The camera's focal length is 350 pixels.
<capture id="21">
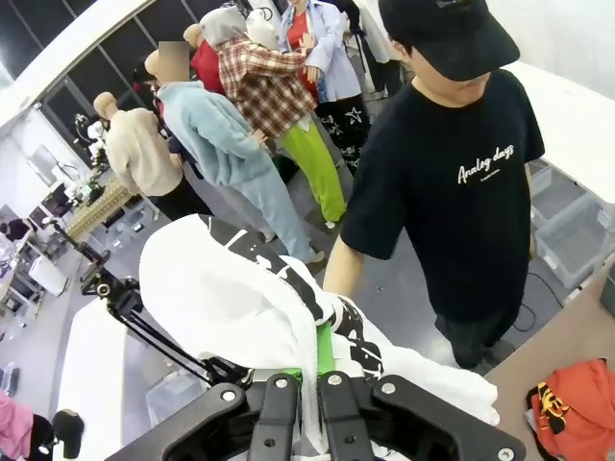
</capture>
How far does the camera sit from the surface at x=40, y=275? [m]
3.89 m

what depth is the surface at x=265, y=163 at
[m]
1.78 m

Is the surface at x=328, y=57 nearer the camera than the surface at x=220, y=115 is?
No

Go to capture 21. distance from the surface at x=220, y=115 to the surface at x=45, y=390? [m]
3.70 m

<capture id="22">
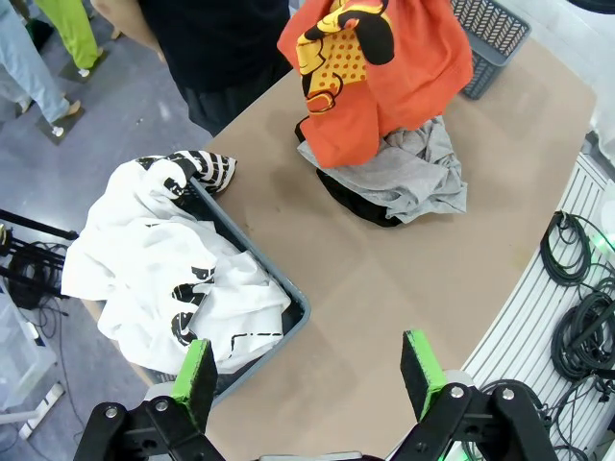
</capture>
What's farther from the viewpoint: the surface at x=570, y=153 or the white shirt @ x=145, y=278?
The surface at x=570, y=153

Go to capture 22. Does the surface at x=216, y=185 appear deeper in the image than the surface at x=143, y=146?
No

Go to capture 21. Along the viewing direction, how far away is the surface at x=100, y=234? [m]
4.23 m

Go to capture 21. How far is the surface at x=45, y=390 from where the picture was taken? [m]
2.82 m

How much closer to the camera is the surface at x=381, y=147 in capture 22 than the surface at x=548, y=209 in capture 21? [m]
1.28 m

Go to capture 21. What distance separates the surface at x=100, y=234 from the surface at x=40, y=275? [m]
1.16 m

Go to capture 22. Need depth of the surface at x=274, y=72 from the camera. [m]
0.85 m

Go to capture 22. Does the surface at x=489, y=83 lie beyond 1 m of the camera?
No

